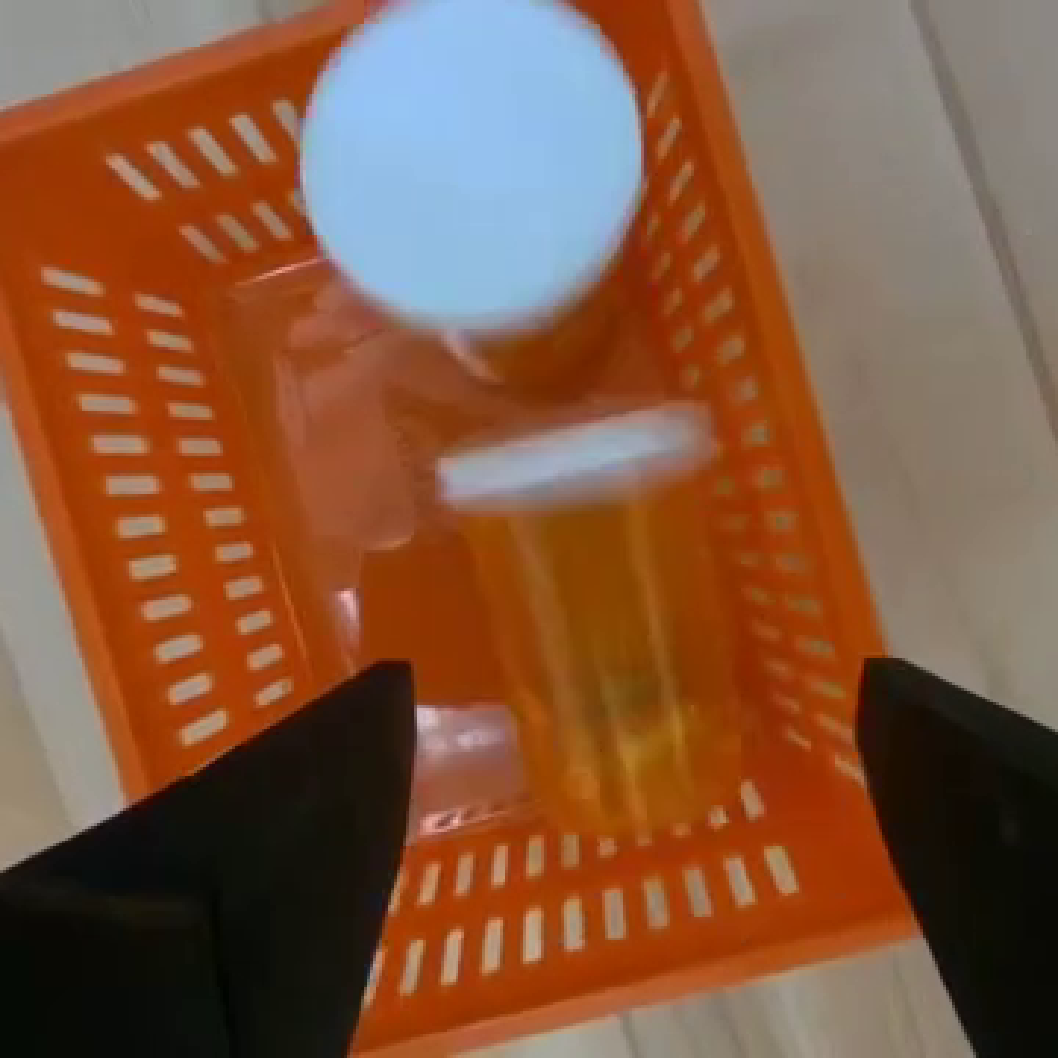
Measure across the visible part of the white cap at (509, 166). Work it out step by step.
True span ≈ 4.4 cm
Endpoints: (301, 166), (639, 166)
Span in the image = 639 - 301 = 338 px
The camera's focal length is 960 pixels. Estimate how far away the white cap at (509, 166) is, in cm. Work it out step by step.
Depth = focal length * true span / span in the image = 960 * 4.4 / 338 = 12.5 cm
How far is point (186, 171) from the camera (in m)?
0.158
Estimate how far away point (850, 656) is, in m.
0.134
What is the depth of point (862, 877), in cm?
14.4
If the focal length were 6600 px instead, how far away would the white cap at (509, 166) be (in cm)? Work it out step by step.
Depth = focal length * true span / span in the image = 6600 * 4.4 / 338 = 85.9 cm
